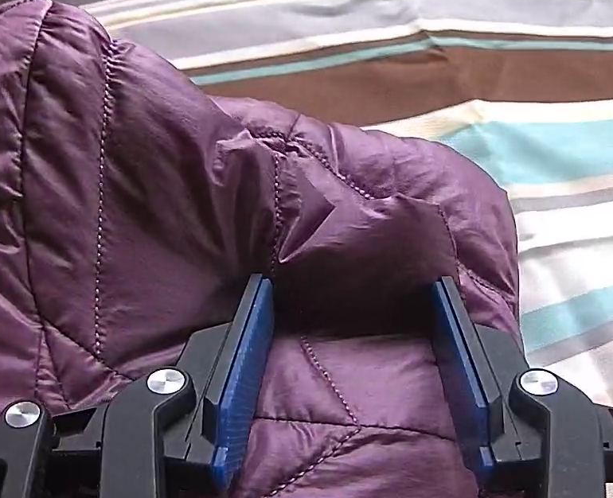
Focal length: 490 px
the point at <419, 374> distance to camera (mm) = 116
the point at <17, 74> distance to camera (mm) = 112
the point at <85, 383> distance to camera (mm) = 108
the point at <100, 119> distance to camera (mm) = 119
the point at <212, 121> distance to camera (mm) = 128
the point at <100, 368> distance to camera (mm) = 111
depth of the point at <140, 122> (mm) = 121
